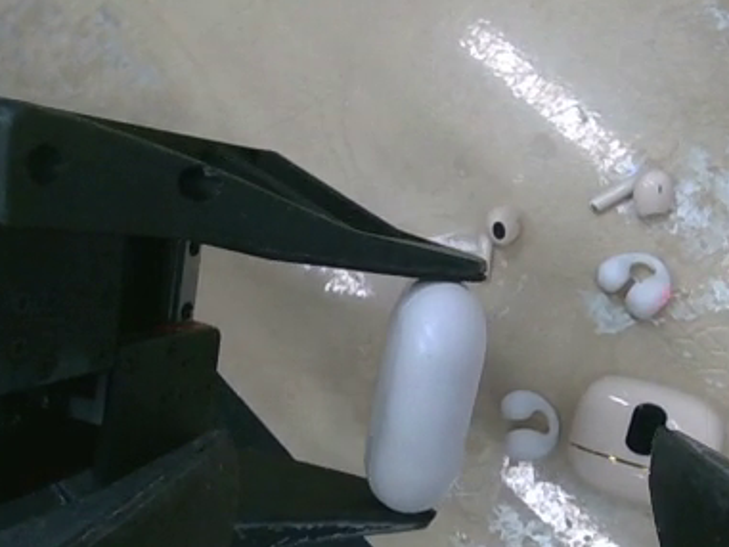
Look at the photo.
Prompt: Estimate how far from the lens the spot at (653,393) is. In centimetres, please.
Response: 25.9 cm

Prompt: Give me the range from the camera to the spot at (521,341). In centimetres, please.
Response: 30.1 cm

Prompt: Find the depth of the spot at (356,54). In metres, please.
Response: 0.347 m

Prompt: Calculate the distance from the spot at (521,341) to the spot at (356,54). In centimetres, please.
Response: 14.8 cm

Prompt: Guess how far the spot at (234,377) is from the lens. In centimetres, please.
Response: 35.2 cm

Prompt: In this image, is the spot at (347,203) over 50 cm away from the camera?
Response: No

